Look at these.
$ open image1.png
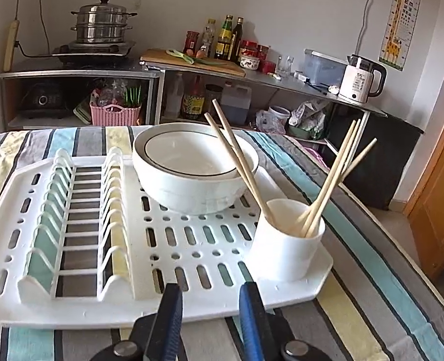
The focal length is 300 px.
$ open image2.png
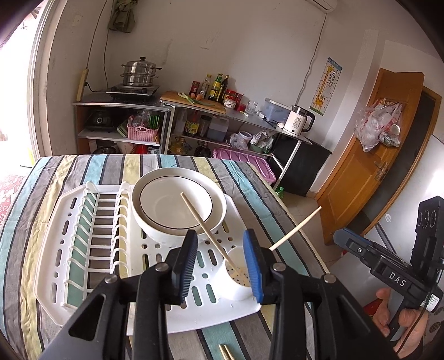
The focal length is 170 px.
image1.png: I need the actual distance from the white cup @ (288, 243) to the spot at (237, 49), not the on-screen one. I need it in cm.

148 cm

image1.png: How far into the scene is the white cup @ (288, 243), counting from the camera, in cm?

The depth is 27 cm.

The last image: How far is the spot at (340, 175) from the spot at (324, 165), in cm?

My estimate is 24 cm.

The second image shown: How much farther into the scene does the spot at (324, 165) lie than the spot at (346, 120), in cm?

31 cm.

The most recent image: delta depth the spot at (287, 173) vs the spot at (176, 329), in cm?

Approximately 166 cm.

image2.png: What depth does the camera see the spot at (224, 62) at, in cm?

Depth: 123 cm.

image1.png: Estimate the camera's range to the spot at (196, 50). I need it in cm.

150 cm.

